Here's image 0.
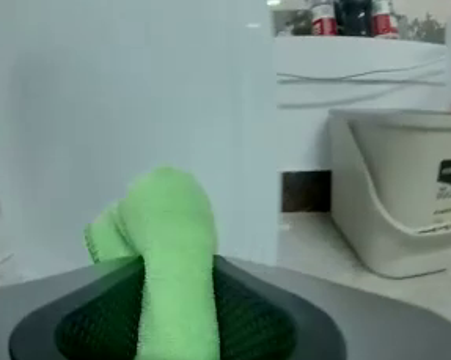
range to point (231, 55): 6 in
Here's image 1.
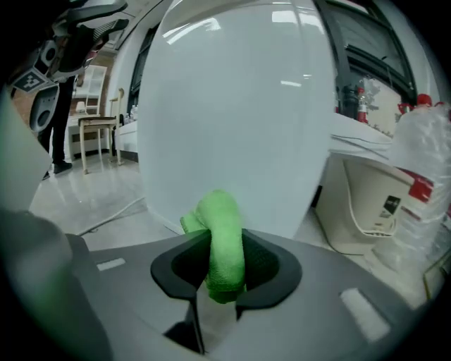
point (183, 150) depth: 5 in
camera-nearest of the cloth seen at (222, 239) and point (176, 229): The cloth seen at (222, 239)
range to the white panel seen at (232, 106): 4 in
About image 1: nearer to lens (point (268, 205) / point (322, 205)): Point (268, 205)
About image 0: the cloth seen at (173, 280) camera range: 4 in
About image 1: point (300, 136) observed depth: 3 in
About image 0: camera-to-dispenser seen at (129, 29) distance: 6 in
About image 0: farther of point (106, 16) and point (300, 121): Point (300, 121)
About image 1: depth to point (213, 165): 5 in
